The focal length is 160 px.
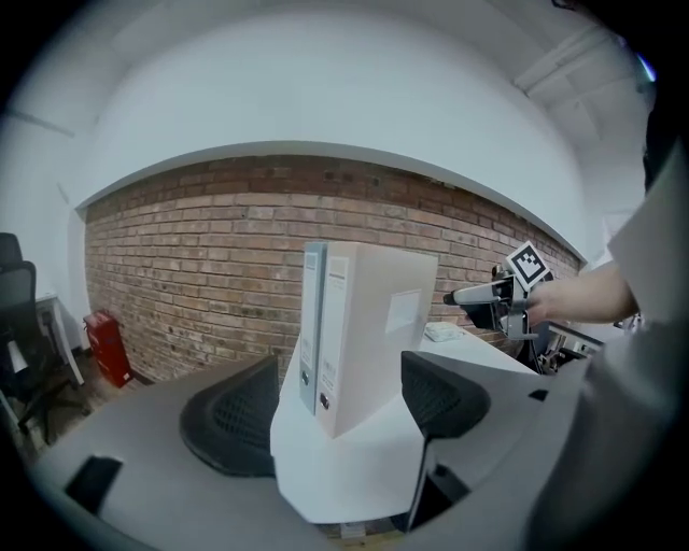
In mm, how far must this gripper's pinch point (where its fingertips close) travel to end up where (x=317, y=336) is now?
141

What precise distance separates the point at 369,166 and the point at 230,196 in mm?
609

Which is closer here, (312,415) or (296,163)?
(312,415)

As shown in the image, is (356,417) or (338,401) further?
(356,417)

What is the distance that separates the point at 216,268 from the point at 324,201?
548mm

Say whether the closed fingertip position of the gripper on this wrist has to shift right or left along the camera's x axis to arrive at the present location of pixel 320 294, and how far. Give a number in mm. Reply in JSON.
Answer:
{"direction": "left", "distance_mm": 36}

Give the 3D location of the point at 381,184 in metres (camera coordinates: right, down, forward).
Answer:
(0.175, -0.386, 0.623)

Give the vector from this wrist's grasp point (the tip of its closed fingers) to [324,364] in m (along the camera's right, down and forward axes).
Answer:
(-0.031, 0.081, 0.117)

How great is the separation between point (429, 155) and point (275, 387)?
0.747 m

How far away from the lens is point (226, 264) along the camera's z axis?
0.617 meters

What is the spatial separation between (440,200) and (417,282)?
2.042 ft

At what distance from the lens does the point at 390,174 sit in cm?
61.9

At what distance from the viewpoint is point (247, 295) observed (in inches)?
25.14

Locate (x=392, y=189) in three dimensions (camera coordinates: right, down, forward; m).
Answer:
(0.223, -0.367, 0.629)

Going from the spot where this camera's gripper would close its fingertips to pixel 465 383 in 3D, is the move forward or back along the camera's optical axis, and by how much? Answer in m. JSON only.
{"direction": "back", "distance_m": 0.069}

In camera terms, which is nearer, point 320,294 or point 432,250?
point 320,294

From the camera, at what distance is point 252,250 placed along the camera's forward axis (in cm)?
61.9

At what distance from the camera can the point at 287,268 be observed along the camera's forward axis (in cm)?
63.9

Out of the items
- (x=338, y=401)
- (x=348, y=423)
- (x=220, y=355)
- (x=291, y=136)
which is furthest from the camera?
(x=220, y=355)

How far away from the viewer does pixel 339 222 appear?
632mm

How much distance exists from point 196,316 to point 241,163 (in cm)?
75.3

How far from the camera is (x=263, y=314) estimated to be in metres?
0.653

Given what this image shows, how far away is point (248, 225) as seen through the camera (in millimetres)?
606

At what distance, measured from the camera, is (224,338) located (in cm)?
65.3

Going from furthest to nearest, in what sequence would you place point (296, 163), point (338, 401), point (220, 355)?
point (220, 355), point (296, 163), point (338, 401)

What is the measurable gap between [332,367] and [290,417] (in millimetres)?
172

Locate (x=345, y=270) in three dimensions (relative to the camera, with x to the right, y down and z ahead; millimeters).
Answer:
(6, -6, 190)
